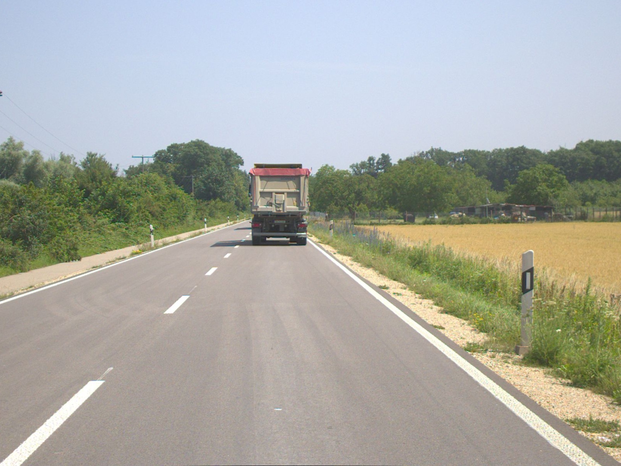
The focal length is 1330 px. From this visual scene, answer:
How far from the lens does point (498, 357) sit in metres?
14.3

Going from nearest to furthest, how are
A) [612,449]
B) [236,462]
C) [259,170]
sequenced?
[236,462], [612,449], [259,170]

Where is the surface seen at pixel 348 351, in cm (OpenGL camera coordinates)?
(41, -128, -1451)

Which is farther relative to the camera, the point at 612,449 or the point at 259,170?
the point at 259,170

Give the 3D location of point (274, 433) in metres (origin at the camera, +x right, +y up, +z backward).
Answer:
(-0.25, -1.38, -9.22)

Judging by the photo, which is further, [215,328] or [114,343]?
[215,328]

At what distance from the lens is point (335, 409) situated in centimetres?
1036

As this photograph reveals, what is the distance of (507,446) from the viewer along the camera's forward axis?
347 inches

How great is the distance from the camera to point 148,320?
18.6 metres

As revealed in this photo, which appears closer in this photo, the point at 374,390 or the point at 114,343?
the point at 374,390

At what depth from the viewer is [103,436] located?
900 centimetres

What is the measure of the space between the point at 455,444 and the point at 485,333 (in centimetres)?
886

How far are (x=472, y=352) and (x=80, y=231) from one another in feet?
170

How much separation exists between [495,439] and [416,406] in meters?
1.65

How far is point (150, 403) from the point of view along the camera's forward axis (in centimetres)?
1054

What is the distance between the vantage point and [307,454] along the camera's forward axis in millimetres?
8412

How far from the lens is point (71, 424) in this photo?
9505 millimetres

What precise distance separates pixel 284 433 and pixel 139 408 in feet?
5.44

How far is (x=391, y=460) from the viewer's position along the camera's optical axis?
8243 millimetres

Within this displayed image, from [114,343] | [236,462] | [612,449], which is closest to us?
[236,462]

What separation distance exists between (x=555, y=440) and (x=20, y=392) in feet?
16.0

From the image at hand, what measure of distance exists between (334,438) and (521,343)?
286 inches

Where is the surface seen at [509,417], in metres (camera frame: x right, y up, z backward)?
(1.48, -1.36, -9.92)
